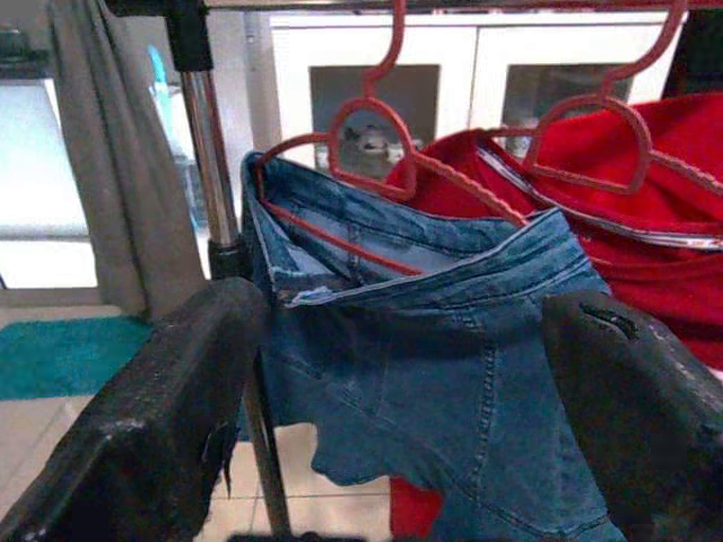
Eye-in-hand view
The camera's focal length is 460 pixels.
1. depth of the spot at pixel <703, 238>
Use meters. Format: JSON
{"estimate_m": 0.303}
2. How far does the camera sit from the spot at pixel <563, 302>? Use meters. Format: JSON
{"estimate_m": 0.091}
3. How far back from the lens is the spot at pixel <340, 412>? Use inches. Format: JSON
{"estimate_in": 17.8}
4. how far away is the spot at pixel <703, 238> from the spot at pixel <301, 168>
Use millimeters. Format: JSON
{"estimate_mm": 311}
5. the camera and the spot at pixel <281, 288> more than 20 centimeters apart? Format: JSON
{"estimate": true}
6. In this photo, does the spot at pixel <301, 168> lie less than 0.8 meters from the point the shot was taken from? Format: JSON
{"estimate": true}
